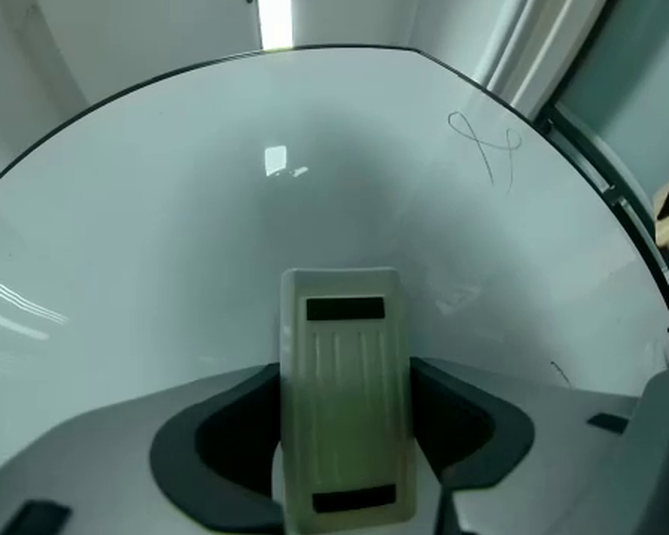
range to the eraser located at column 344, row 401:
7.6 centimeters
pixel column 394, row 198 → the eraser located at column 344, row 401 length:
14.4 centimeters
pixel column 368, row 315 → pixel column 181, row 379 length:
10.2 centimeters
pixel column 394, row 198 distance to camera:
16.7 centimeters
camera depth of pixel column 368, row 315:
8.9 centimeters
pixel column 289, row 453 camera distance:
6.7 centimeters
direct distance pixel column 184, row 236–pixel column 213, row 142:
11.1 centimeters
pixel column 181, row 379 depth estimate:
9.8 centimeters
